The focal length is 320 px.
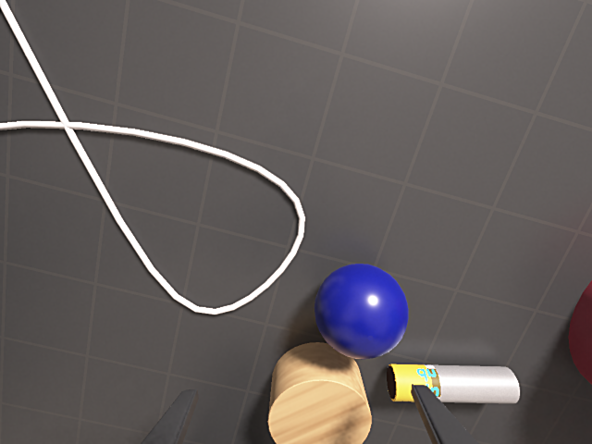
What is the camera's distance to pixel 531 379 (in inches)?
7.40

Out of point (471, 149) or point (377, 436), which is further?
point (377, 436)

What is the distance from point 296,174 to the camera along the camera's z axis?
156mm

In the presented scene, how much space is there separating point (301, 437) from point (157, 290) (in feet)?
0.344

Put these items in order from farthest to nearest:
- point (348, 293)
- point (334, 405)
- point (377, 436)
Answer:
point (377, 436), point (334, 405), point (348, 293)

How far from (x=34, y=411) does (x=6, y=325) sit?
0.059 metres

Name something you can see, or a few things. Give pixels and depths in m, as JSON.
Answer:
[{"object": "ball", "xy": [361, 311], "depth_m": 0.131}, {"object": "battery", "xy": [454, 383], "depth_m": 0.169}, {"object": "cylinder", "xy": [317, 398], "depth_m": 0.156}]

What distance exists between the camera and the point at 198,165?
15.4cm

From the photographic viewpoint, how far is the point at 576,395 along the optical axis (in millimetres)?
191

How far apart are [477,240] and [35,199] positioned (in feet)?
0.727

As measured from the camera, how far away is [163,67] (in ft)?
0.469

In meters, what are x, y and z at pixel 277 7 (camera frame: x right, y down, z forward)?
(-0.008, -0.091, 0.137)

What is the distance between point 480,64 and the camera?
0.468ft

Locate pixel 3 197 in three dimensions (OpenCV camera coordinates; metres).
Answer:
(-0.144, -0.012, 0.159)

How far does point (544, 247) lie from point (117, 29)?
0.227 m

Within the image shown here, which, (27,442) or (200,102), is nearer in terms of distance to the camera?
(200,102)

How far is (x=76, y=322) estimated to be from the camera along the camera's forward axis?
17.7cm

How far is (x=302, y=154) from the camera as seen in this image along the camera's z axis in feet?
0.503
